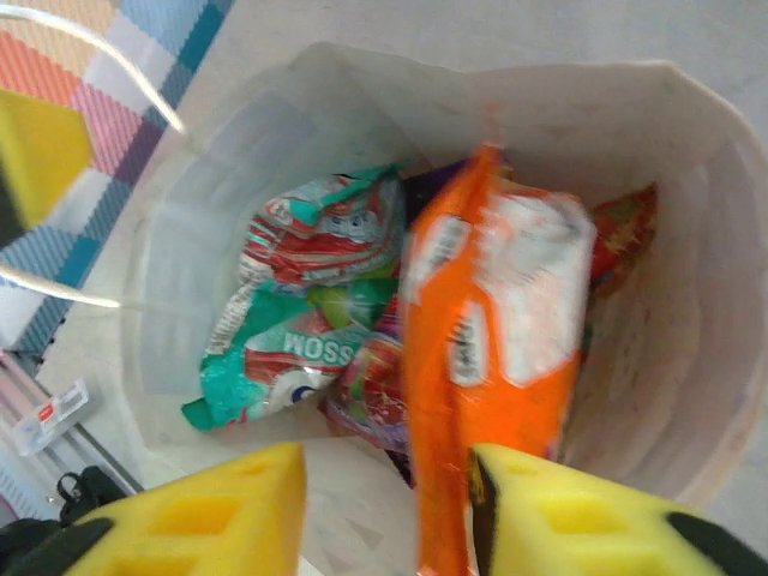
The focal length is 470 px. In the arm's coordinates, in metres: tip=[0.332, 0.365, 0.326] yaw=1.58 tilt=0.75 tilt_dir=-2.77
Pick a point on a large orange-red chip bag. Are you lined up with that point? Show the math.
Large orange-red chip bag: at (489, 360)
Where the gripper would land, going straight down: (444, 442)
Gap right in the picture: about 0.014 m
Gap up in the picture: about 0.025 m
Picture right, in the arm's axes = (cos(yaw), sin(yaw)) = (cos(1.58), sin(1.58)) = (-0.009, 1.000)
Picture up, in the arm's axes = (-sin(yaw), cos(yaw)) = (-1.000, -0.009)
Move = gap right * picture right + gap up * picture up = 0.014 * (-0.009, 1.000) + 0.025 * (-1.000, -0.009) = (-0.025, 0.014) m
Goal = tip + move = (0.332, 0.365) + (-0.025, 0.014) = (0.307, 0.379) m
Distance to move = sqrt((-0.025)^2 + 0.014^2) = 0.029 m
Lined up (within 0.02 m)? 0.029 >= 0.02, so no
